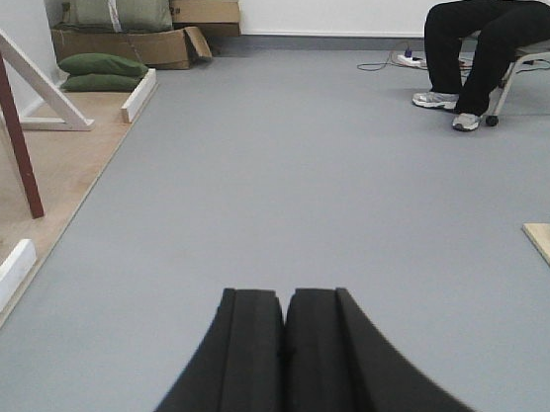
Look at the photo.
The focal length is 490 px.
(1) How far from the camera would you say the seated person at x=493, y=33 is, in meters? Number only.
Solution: 2.25
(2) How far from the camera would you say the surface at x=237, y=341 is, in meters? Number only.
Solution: 0.11
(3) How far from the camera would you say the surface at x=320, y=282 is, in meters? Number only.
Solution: 1.50
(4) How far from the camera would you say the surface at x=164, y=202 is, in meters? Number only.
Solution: 1.89
